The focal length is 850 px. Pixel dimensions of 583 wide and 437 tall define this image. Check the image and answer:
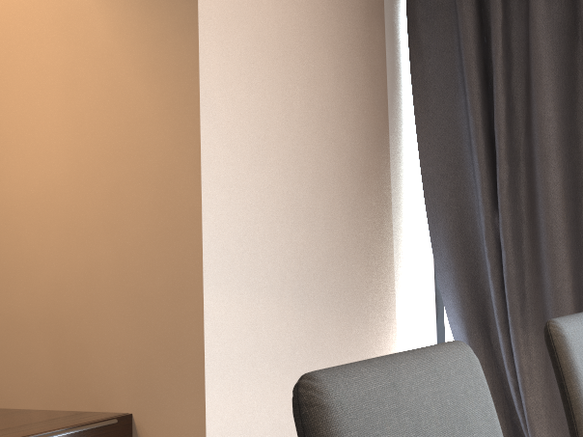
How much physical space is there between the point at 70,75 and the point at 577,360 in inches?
77.0

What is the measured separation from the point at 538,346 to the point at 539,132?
35.6 inches

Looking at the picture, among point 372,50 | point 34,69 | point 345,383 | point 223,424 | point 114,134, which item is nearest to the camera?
point 345,383

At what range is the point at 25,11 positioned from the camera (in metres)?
2.89

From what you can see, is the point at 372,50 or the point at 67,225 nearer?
the point at 67,225

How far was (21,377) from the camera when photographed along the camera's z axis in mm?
2821

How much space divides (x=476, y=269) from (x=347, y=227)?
0.84 m

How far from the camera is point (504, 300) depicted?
3588 mm

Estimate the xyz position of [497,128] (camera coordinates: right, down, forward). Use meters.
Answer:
(0.89, -0.39, 3.59)

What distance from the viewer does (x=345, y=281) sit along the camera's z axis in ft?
10.5

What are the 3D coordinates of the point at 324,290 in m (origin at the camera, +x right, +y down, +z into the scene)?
(0.12, 0.26, 3.04)

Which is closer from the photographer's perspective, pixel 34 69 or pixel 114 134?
pixel 114 134

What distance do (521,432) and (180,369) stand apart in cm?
182

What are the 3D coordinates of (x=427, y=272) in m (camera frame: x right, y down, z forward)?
(0.63, 0.25, 3.92)

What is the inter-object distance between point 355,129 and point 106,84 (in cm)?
104

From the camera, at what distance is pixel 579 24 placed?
3540 millimetres

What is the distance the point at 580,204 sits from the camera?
3.46m

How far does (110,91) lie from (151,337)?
74 cm

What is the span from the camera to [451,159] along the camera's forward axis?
151 inches

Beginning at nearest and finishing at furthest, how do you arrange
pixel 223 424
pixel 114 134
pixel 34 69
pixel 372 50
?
1. pixel 223 424
2. pixel 114 134
3. pixel 34 69
4. pixel 372 50

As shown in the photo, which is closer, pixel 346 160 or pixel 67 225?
pixel 67 225

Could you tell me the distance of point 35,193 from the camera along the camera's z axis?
2.83 meters

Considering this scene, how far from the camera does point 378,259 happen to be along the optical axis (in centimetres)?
346
